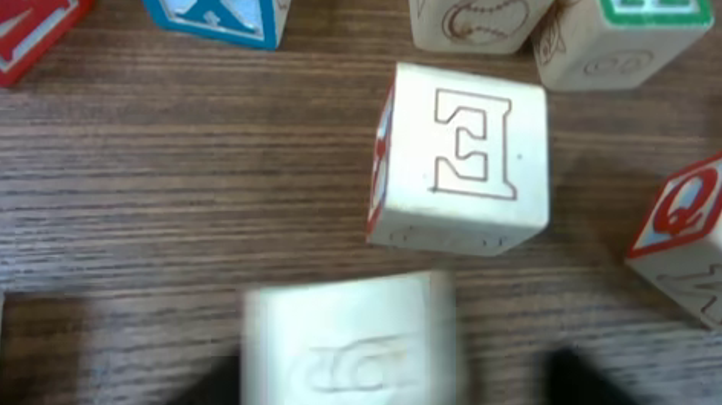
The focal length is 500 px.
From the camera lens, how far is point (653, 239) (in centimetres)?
11.2

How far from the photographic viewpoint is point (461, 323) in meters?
0.113

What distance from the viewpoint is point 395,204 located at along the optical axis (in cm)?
8.9

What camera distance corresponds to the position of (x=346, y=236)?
0.116 m

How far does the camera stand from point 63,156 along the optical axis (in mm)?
115

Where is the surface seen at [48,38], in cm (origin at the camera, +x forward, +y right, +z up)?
(11.7, -7.0, 3.7)

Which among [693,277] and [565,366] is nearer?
[565,366]

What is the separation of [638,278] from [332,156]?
83 millimetres

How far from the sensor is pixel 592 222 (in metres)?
0.124

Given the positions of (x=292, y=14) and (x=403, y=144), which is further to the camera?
(x=292, y=14)

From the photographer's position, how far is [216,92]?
0.403ft

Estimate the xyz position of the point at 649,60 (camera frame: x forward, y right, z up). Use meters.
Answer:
(0.118, 0.073, 0.036)

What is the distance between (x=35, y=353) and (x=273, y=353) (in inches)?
2.15

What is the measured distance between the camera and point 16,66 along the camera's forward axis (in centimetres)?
11.4

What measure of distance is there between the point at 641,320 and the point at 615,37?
0.226ft

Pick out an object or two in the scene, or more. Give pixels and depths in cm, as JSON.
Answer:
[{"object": "blurred pale cube", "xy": [354, 366], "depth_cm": 8.0}]

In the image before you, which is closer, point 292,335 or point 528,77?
point 292,335
